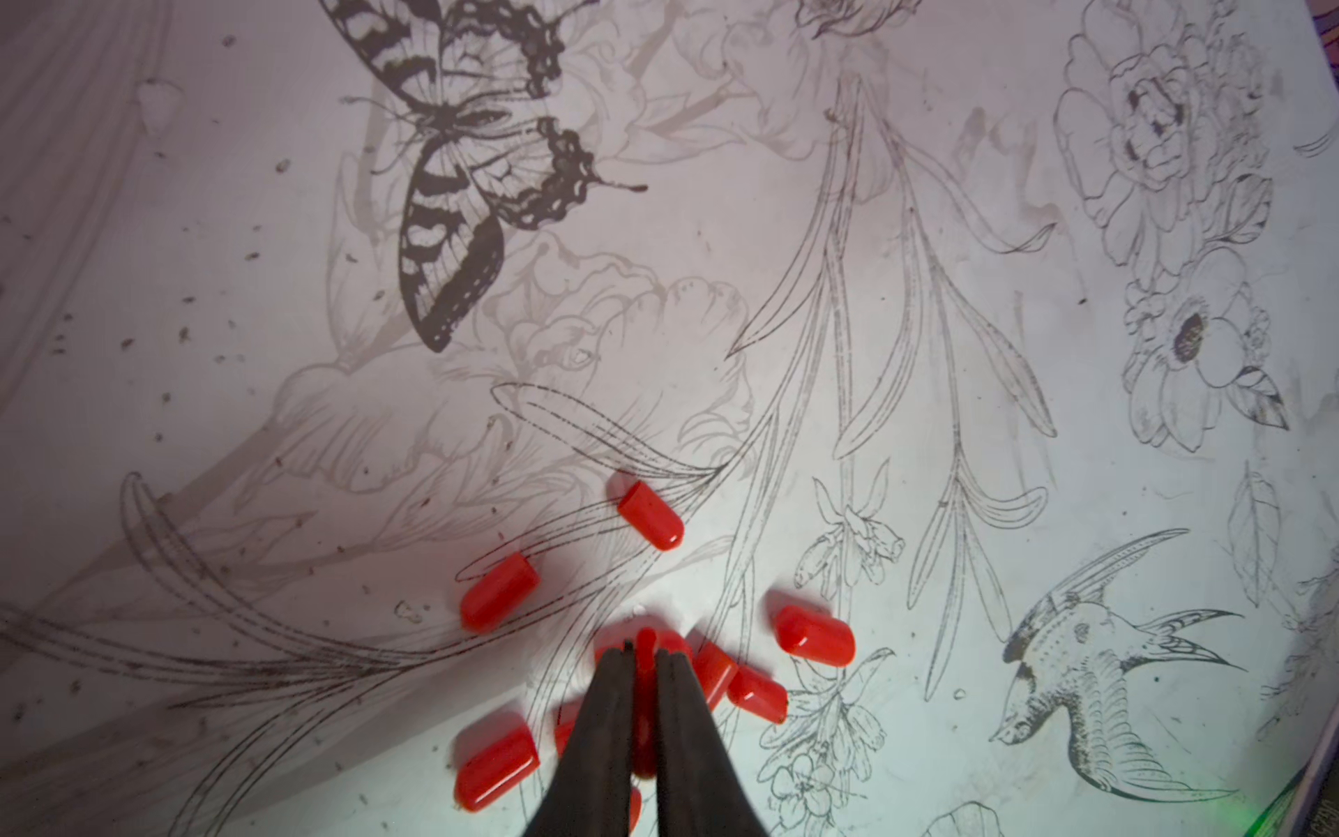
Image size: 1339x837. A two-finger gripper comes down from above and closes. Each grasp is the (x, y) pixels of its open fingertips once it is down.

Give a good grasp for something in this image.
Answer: [[732, 589], [873, 665]]

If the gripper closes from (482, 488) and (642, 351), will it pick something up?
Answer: No

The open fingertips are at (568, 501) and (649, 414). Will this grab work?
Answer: No

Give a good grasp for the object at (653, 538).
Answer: [[610, 570], [686, 463]]

